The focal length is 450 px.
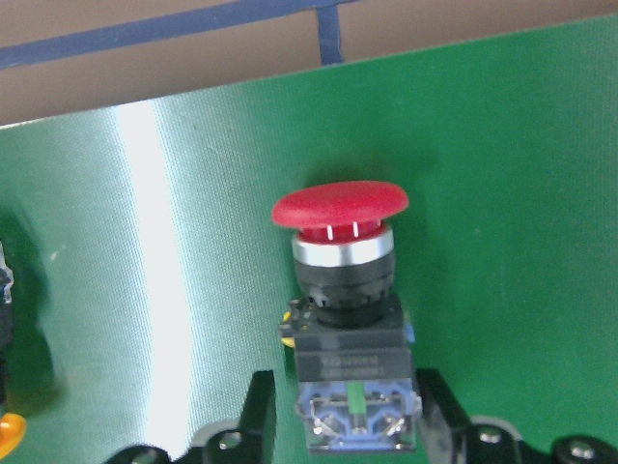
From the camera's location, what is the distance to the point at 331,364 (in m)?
0.131

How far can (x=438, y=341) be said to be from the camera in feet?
0.498

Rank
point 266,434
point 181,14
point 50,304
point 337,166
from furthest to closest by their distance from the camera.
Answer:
point 181,14
point 50,304
point 337,166
point 266,434

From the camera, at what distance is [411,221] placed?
14.6 centimetres

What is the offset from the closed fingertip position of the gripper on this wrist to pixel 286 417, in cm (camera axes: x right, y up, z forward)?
(-2.1, -0.9, 0.1)

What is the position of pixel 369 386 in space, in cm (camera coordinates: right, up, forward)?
(1.7, -4.5, 13.0)

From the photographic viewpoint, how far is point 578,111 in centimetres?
13.4

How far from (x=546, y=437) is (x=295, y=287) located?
100 millimetres

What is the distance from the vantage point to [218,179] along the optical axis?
0.150 metres

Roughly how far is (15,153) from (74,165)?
0.022m

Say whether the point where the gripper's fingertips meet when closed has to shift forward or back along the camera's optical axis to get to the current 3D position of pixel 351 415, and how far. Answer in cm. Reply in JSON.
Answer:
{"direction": "back", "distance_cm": 2.7}

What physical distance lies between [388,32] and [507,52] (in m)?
0.080

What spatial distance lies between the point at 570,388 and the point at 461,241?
6.2cm

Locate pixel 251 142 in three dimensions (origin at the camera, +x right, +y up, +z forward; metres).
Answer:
(-0.019, 0.029, 0.146)

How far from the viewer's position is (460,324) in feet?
0.492

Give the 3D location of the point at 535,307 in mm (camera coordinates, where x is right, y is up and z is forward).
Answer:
(73, -25, 146)

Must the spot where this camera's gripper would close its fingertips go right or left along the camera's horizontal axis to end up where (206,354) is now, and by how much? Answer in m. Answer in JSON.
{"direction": "left", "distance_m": 0.049}

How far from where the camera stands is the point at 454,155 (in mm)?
140

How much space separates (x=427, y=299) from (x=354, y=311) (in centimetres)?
3.2

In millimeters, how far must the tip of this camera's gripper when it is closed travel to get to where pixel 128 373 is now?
80

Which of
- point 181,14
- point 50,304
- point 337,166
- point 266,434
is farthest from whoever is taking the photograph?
point 181,14

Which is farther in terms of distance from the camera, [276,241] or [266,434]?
[276,241]

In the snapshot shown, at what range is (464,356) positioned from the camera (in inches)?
5.97

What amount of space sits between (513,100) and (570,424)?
0.359ft

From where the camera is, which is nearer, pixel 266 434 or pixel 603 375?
pixel 266 434

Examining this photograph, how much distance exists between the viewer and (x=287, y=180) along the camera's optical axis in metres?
0.147
